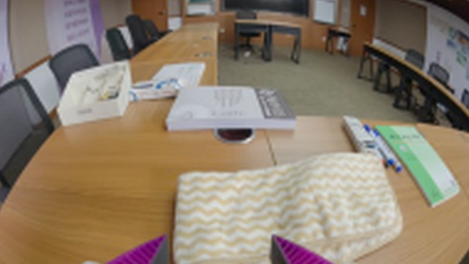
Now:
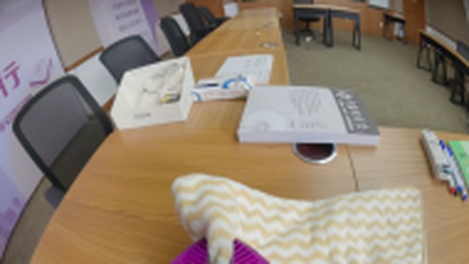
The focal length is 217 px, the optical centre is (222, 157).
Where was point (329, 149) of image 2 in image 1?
[248, 133]
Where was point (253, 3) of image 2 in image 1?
[196, 18]
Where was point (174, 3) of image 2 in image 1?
[121, 15]
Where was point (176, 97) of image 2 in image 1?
[115, 94]
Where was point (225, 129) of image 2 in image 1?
[156, 121]
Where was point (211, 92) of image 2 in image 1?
[145, 92]
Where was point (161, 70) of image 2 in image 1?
[104, 71]
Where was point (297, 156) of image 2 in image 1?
[218, 139]
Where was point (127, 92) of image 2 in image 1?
[72, 92]
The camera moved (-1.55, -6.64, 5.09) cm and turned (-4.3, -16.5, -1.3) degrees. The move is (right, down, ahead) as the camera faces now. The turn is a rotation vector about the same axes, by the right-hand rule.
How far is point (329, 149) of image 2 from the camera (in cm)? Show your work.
Same point in image 1: (248, 133)
Lens distortion: too large to triangulate
Depth by eye ~ 36.4 cm
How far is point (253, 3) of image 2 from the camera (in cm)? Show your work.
Same point in image 1: (196, 18)
Lens distortion: too large to triangulate
Depth by eye ~ 426.0 cm
